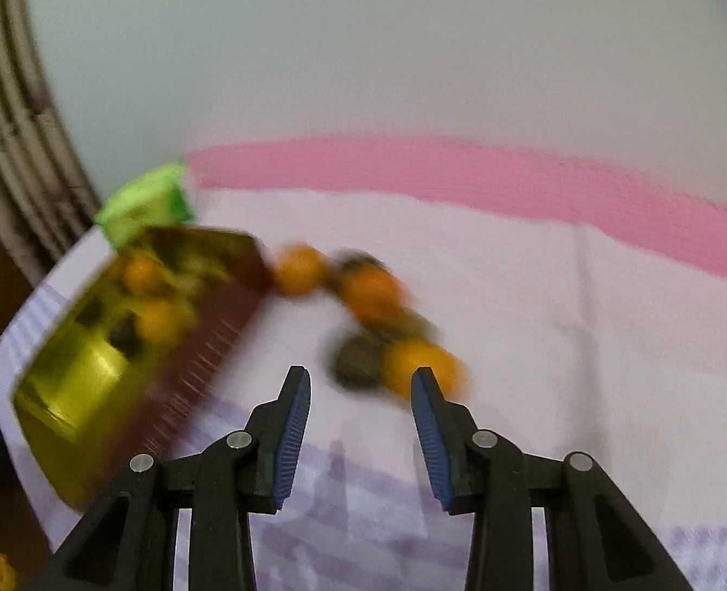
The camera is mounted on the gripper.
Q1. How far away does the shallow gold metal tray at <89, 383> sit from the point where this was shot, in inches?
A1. 8.6

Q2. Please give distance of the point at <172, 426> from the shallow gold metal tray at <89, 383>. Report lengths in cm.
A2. 13.8

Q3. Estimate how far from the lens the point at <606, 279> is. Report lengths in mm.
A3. 211

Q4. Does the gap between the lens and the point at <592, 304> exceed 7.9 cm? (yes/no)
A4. Yes

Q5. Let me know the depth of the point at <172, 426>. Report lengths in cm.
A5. 16.9

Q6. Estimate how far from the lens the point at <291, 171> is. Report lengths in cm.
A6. 41.4

